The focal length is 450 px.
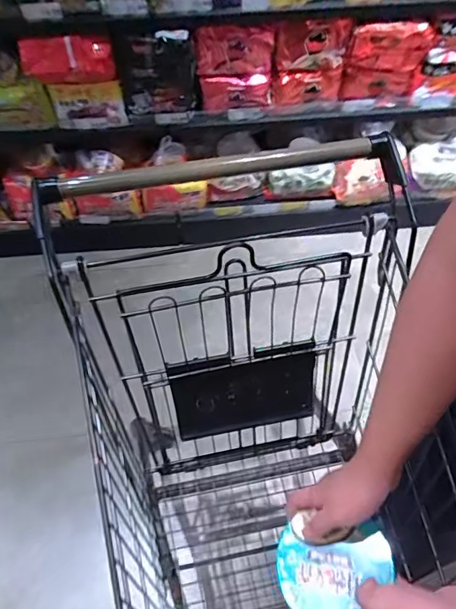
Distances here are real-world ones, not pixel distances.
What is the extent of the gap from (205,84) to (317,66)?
0.971 feet

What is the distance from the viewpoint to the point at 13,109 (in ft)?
3.786

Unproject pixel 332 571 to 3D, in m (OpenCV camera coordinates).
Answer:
(0.120, 0.306, 0.528)

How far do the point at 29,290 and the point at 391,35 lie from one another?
4.203ft

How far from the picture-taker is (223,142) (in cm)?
136.4

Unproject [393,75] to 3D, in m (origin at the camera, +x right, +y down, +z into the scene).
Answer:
(0.441, -0.610, 1.191)

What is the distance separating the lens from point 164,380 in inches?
25.59

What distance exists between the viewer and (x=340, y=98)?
1.241m

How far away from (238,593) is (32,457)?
26.35 inches

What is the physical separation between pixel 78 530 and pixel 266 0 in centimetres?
129.2

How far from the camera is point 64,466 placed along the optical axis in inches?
43.97

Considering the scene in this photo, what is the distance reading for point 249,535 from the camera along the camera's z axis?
3.512 ft

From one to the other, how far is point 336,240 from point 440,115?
0.473 metres

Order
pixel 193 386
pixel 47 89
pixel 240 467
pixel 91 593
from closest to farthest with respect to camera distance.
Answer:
1. pixel 193 386
2. pixel 240 467
3. pixel 91 593
4. pixel 47 89

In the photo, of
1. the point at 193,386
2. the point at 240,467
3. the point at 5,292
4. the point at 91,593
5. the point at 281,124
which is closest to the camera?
the point at 193,386

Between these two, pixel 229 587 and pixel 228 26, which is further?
pixel 228 26

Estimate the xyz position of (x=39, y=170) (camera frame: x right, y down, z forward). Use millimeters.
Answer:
(-562, -399, 1331)

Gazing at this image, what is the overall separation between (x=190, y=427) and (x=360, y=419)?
0.287m

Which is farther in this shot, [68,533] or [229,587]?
[68,533]

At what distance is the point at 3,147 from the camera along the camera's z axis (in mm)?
1279

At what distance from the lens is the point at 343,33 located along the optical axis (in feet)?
3.565

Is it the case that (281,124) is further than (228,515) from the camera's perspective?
Yes

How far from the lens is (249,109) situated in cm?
124.4
